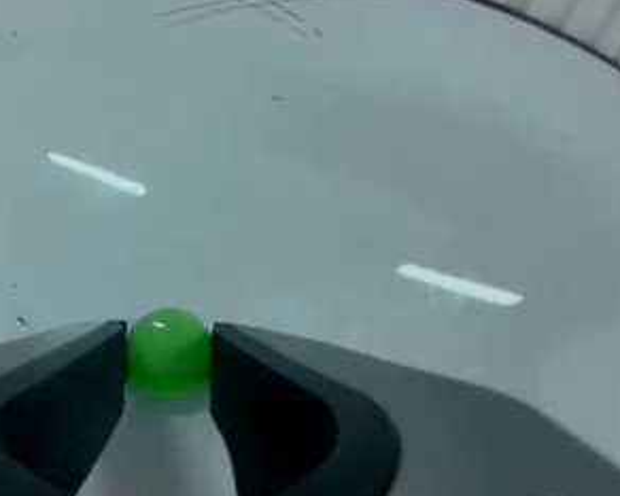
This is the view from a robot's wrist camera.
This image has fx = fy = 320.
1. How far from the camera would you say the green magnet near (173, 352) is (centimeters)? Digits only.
10.8
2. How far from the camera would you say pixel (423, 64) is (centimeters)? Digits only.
22.7
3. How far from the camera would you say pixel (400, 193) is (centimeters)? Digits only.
16.4
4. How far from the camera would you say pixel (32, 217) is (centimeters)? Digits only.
10.7
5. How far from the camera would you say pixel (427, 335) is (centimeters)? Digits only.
13.8
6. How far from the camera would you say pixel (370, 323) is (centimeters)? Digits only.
13.3
